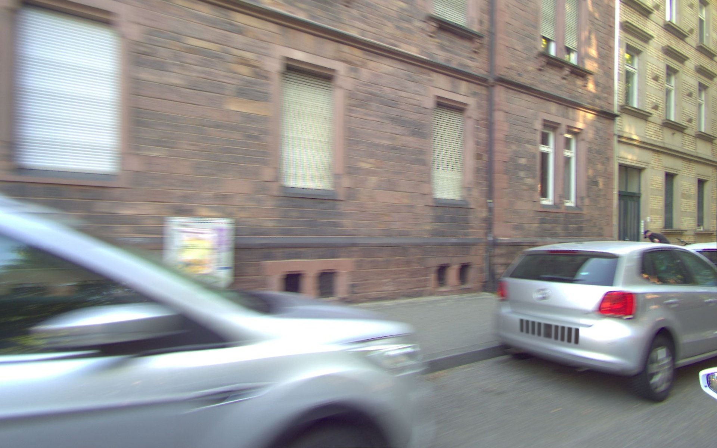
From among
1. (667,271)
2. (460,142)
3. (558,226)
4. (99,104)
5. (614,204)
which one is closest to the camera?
(667,271)

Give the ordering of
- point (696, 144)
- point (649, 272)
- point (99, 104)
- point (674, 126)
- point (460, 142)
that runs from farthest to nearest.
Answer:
point (696, 144) > point (674, 126) > point (460, 142) > point (99, 104) > point (649, 272)

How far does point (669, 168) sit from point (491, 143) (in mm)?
9565

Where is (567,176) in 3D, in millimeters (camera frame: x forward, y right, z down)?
(10154, 5705, -1336)

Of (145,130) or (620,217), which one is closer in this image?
(145,130)

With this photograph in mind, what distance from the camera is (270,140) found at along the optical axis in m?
5.87

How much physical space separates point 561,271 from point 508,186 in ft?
16.6

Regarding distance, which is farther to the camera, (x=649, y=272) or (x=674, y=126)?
(x=674, y=126)

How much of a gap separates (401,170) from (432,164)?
0.96 metres

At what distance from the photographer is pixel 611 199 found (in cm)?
1104

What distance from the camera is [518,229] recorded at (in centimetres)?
867

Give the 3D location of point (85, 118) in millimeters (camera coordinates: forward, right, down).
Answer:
(4810, -3610, -1360)

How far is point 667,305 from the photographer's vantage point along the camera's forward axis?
364cm

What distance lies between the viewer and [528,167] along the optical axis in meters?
8.86

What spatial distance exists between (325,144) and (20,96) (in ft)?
13.4

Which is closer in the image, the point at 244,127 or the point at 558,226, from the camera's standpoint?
the point at 244,127

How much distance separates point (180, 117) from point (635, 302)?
5.83 metres

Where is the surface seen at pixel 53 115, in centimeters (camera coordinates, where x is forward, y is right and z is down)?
(464, -389, -136)

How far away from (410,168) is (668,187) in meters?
12.1

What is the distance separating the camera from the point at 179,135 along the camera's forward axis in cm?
520

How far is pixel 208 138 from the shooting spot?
5.42 meters

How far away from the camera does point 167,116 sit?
513cm

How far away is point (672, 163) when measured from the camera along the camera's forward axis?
13.4 metres
